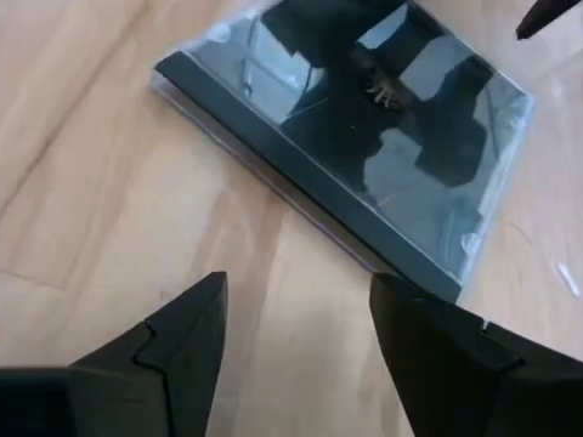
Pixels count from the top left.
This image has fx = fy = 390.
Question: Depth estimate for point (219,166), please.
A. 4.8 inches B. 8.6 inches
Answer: A

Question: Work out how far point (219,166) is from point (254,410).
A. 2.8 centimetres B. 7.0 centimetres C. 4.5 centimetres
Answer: B

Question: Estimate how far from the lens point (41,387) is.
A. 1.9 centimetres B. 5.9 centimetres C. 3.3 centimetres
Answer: C

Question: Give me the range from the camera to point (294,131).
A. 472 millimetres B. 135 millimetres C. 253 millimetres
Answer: B

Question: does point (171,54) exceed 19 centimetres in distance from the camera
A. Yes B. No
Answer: B

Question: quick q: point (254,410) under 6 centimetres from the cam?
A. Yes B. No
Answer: B

